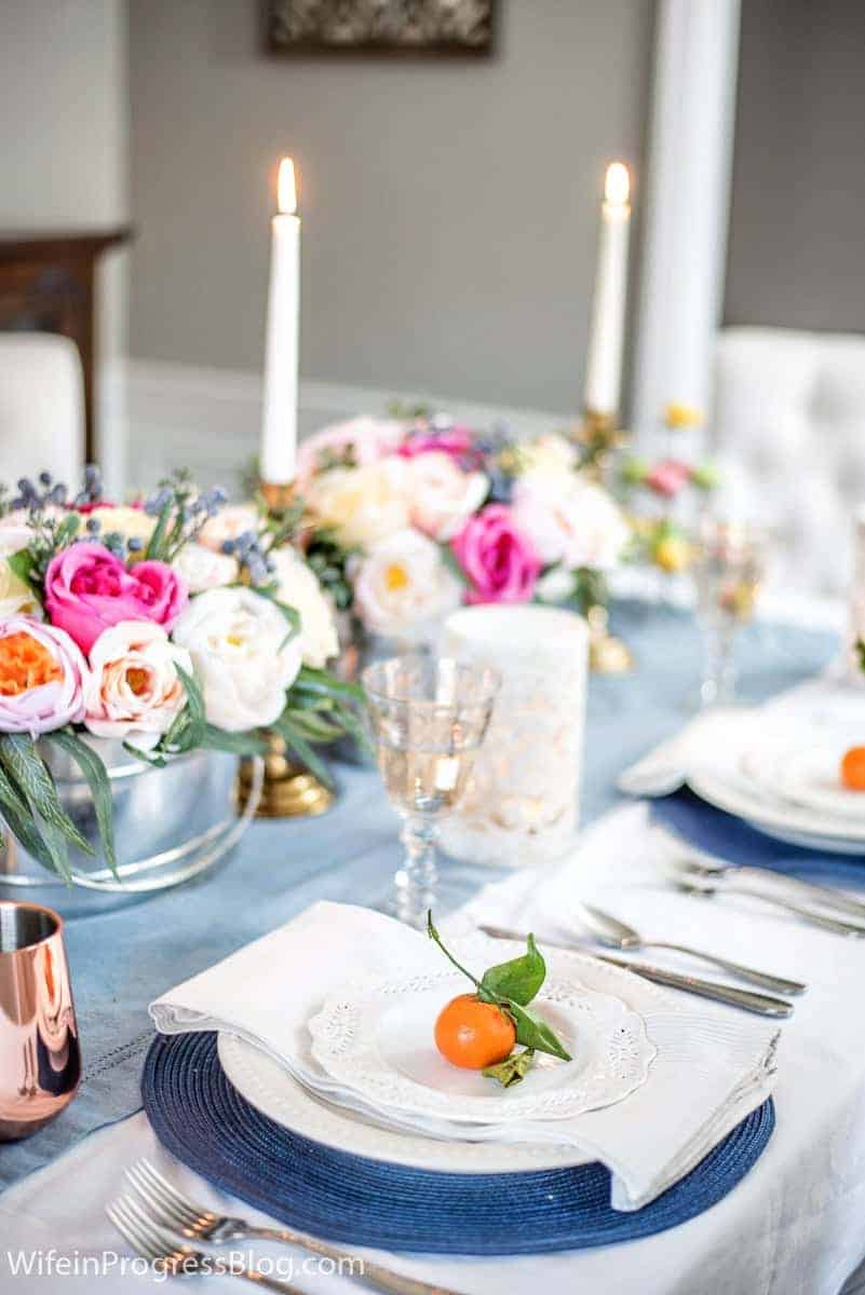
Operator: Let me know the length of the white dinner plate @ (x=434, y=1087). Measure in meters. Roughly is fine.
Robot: 0.21 meters.
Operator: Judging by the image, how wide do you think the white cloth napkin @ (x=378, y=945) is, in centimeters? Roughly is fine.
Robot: 23 centimeters.
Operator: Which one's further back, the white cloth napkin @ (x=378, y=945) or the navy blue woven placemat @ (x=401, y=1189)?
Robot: The white cloth napkin.
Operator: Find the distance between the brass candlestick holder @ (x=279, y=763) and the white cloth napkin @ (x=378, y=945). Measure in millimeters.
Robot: 457 millimeters.
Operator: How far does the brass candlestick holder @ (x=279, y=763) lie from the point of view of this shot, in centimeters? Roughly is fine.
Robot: 208 centimeters.
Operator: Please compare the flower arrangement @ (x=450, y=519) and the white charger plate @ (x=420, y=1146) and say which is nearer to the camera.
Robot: The white charger plate.
